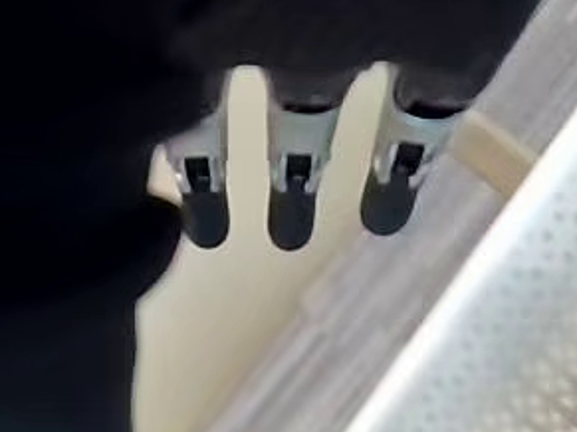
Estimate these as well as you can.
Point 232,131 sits 36 centimeters from the camera.
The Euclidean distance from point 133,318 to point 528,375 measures 22 centimeters.
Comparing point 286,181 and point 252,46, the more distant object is point 286,181.
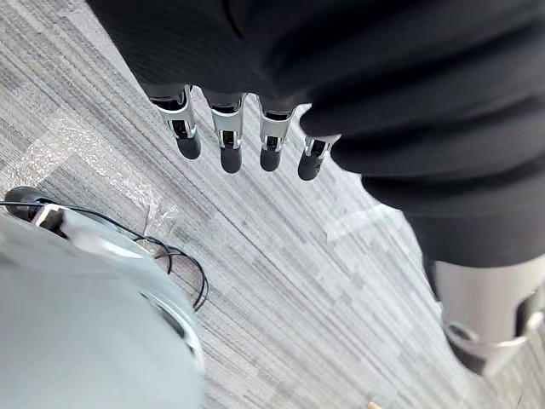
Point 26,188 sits 49 centimeters from the camera.
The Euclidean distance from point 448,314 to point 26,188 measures 67 centimeters.
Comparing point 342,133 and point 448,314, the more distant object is point 448,314.
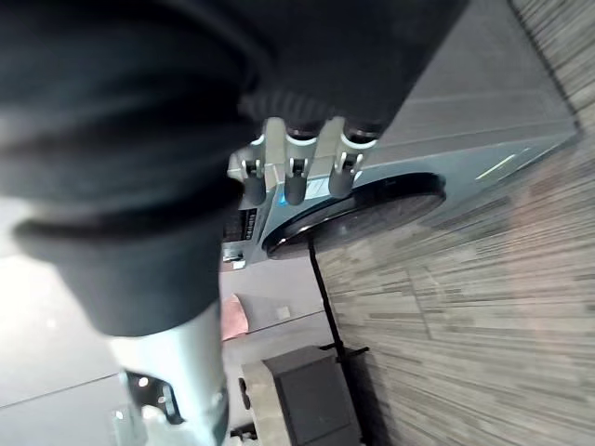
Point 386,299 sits 156 centimeters from the camera.
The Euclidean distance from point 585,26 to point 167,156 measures 84 centimeters.
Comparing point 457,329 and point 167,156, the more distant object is point 457,329.
